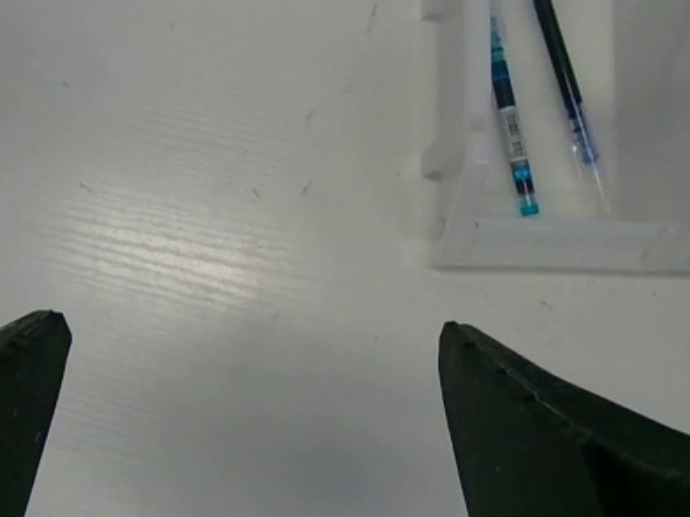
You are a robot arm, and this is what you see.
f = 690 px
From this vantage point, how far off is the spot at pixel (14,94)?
0.348 metres
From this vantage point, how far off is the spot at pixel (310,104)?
0.371 metres
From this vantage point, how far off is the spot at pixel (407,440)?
0.363 metres
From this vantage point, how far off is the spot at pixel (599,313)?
0.384 metres
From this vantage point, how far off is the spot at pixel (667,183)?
0.349 metres
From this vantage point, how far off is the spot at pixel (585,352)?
0.381 metres
